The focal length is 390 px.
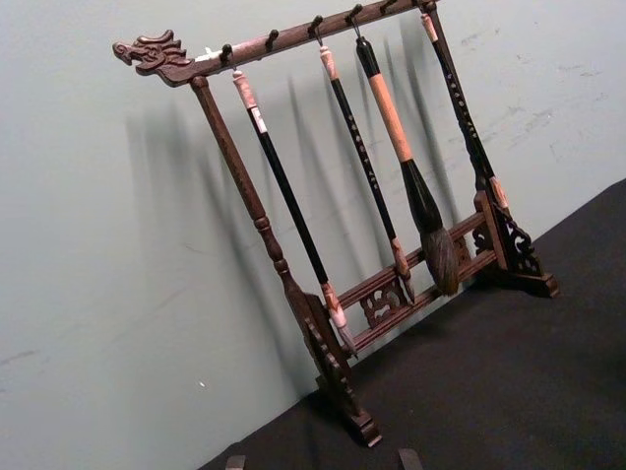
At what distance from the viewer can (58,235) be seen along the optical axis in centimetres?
33.4

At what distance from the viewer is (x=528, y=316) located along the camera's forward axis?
1.252ft

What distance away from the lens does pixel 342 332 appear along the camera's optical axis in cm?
32.4

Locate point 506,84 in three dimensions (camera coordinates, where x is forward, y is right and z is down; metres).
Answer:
(0.442, 0.224, -0.174)

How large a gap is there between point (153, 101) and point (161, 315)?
0.20 meters

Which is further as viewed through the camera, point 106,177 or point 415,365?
point 415,365

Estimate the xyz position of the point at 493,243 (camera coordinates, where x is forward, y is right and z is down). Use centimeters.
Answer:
(38.4, 17.9, 0.9)

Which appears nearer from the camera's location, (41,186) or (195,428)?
(41,186)

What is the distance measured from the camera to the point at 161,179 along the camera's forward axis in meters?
0.35

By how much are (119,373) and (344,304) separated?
233 millimetres

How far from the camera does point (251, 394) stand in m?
0.42

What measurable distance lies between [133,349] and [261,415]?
15.5 cm

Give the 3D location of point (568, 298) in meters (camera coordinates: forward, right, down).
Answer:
(0.383, 0.254, 0.063)

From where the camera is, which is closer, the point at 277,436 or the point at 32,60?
the point at 32,60

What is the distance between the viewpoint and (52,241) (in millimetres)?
334

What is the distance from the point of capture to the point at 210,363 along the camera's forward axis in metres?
0.40

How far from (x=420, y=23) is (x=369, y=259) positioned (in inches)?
9.93

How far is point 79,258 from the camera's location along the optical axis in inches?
13.52

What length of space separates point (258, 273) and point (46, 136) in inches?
8.66

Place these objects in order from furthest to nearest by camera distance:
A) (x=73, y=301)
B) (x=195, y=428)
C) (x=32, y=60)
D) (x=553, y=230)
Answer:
(x=553, y=230), (x=195, y=428), (x=73, y=301), (x=32, y=60)

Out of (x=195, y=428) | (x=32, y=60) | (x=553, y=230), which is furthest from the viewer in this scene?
(x=553, y=230)

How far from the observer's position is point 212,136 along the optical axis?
1.170ft

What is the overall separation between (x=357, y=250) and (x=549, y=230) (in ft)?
0.85
